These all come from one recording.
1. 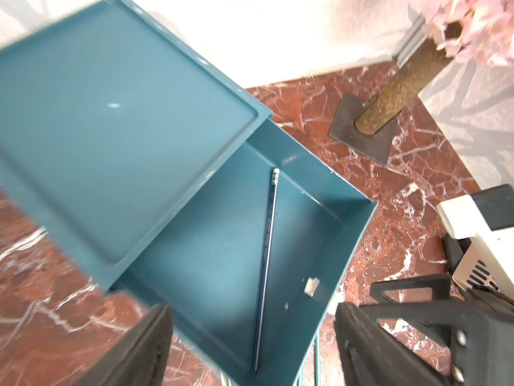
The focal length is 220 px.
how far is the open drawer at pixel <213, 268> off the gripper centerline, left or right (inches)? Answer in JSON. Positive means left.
{"left_in": 1.6}
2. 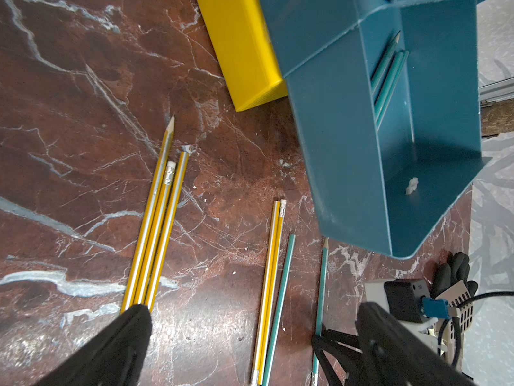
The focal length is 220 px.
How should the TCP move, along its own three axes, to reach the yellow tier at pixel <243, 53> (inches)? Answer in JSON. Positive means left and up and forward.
{"left_in": 0.3, "up_in": 4.0, "forward_in": 5.4}
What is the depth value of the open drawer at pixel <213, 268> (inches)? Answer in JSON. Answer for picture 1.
{"value_in": 8.6}
